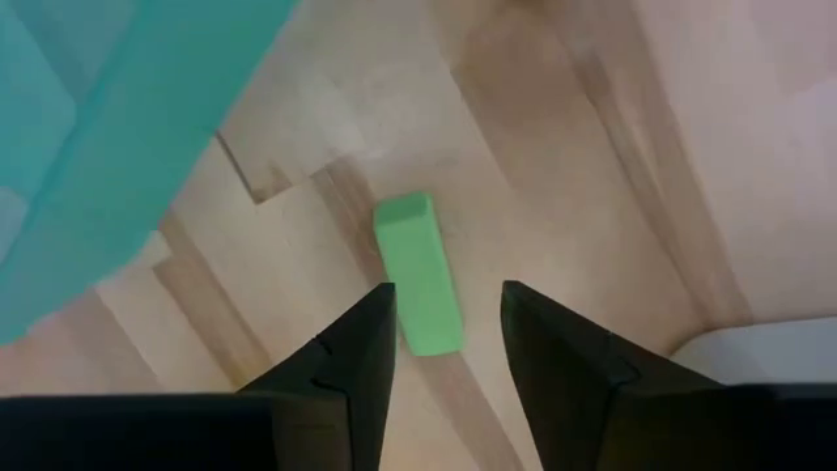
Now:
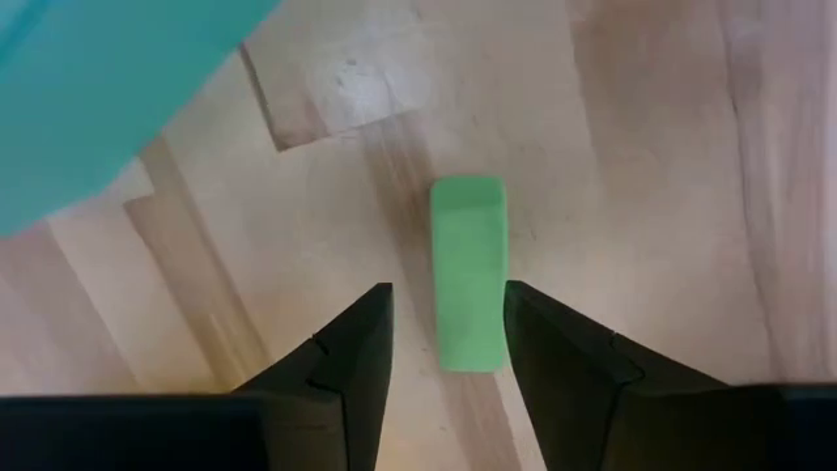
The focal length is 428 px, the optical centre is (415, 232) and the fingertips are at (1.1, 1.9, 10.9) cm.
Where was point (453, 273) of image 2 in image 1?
[405, 276]
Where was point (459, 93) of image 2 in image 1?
[380, 133]
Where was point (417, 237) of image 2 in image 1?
[373, 252]
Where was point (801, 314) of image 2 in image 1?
[704, 260]
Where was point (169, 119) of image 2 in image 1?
[174, 196]
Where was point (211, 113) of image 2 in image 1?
[203, 185]
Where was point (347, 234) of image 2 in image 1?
[319, 261]
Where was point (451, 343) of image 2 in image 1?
[416, 333]
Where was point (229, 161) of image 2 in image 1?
[222, 219]
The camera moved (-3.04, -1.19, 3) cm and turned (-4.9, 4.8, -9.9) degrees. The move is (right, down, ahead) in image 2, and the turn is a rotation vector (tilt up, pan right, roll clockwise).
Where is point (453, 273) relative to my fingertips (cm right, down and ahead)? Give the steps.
Match in image 1: (405, 276)
Lens distortion: small
Corrected for the turn = (405, 276) rotated by (4.9, -4.8, 9.9) degrees = (365, 234)
Disparity in x = 365 − 453 = -88 px
Pixels from centre = 365 − 415 = -50 px
Depth = (focal length × move right − pixels from centre × move ahead) / disparity = (428 × (-3.04) − (-50) × 3) / (-88) = (-1301.12 − (-150)) / (-88) = -1151.12 / (-88) = 13.1 cm
Right of the camera = (x − centre x) × depth / focal length = (453 − 415) × 13.1 / 428 = 1.2 cm
Down from the camera = (y − centre y) × depth / focal length = (273 − 232) × 13.1 / 428 = 1.3 cm
Offset = (right, down, depth) − fingertips = (1.2, 1.3, 13.1) − (1.1, 1.9, 10.9) = (0.1, -0.6, 2.2) cm
Would the fingertips close on that exact spot? no
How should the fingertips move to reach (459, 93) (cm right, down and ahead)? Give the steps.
Match in image 1: (380, 133)
Lens distortion: small
Corrected for the turn = (380, 133) rotated by (4.9, -4.8, 9.9) degrees = (364, 85)
Disparity in x = 364 − 459 = -95 px
Pixels from centre = 364 − 415 = -51 px
Depth = (focal length × move right − pixels from centre × move ahead) / disparity = (428 × (-3.04) − (-51) × 3) / (-95) = (-1301.12 − (-153)) / (-95) = -1148.12 / (-95) = 12.1 cm
Right of the camera = (x − centre x) × depth / focal length = (459 − 415) × 12.1 / 428 = 1.2 cm
Down from the camera = (y − centre y) × depth / focal length = (93 − 232) × 12.1 / 428 = -3.9 cm
Offset = (right, down, depth) − fingertips = (1.2, -3.9, 12.1) − (1.1, 1.9, 10.9) = (0.1, -5.8, 1.2) cm
Would the fingertips close on that exact spot? no
